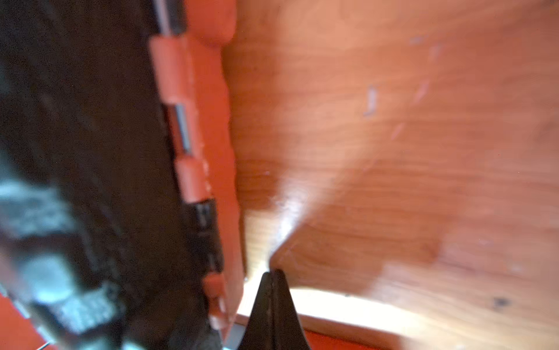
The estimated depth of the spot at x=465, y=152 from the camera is 5.1 cm.
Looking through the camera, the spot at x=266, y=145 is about 7.2 cm away.
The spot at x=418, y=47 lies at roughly 4.7 cm from the camera.
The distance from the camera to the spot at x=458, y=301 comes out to 6.4 cm.
